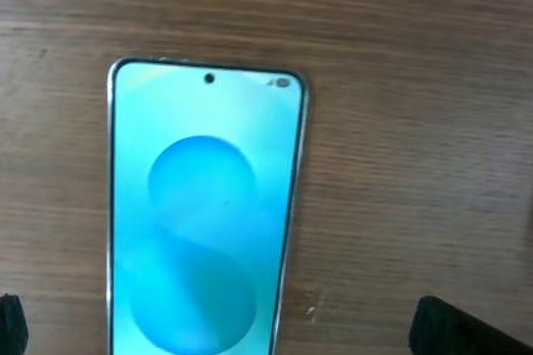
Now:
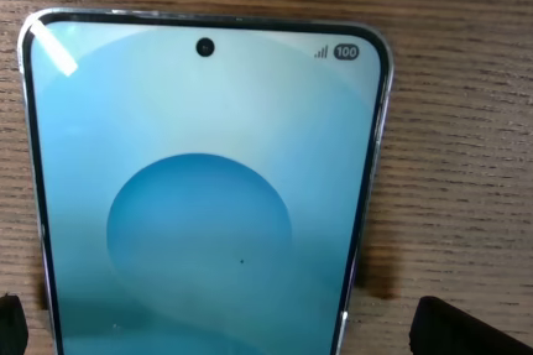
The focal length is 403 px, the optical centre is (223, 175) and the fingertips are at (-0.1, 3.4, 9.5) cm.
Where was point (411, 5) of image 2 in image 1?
[320, 60]
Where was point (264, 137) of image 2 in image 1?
[239, 128]
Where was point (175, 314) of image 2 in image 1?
[183, 234]
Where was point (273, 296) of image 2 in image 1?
[245, 226]
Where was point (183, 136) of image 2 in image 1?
[195, 126]
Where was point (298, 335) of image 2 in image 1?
[257, 252]
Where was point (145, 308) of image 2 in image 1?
[166, 228]
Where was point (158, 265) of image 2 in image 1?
[177, 202]
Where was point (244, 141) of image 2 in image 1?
[228, 130]
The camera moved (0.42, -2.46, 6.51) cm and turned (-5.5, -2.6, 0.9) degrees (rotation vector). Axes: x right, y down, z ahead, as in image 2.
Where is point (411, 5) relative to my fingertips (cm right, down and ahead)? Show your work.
In image 1: (320, 60)
Lens distortion: small
With the camera's turn undone = (320, 60) rotated by (5.5, 2.6, -0.9) degrees = (341, 13)
Parallax in x = 341 - 411 = -70 px
Pixels from centre = 341 - 223 = 118 px
Depth = (focal length * move right - pixels from centre * move ahead) / parallax = (403 * 0.42 - 118 * 6.51) / (-70) = (169.26 - 768.18) / (-70) = -598.92 / (-70) = 8.6 cm
Right of the camera = (x - centre x) * depth / focal length = (411 - 223) * 8.6 / 403 = 4.0 cm
Down from the camera = (y - centre y) * depth / focal length = (5 - 175) * 8.6 / 403 = -3.6 cm
Offset = (right, down, depth) - fingertips = (4.0, -3.6, 8.6) - (-0.1, 3.4, 9.5) = (4.1, -7.0, -0.9) cm
If I closed now, would that point be between the fingertips? no
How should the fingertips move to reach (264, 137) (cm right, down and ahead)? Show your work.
In image 1: (239, 128)
Lens distortion: small
With the camera's turn undone = (239, 128) rotated by (5.5, 2.6, -0.9) degrees = (257, 88)
Parallax in y = 88 - 137 = -49 px
Pixels from centre = 88 - 175 = -87 px
Depth = (focal length * move down - pixels from centre * move ahead) / parallax = (403 * (-2.46) - (-87) * 6.51) / (-49) = (-991.38 - (-566.37)) / (-49) = -425.01 / (-49) = 8.7 cm
Right of the camera = (x - centre x) * depth / focal length = (264 - 223) * 8.7 / 403 = 0.9 cm
Down from the camera = (y - centre y) * depth / focal length = (137 - 175) * 8.7 / 403 = -0.8 cm
Offset = (right, down, depth) - fingertips = (0.9, -0.8, 8.7) - (-0.1, 3.4, 9.5) = (1.0, -4.2, -0.8) cm
If I closed now, would that point be between the fingertips? no
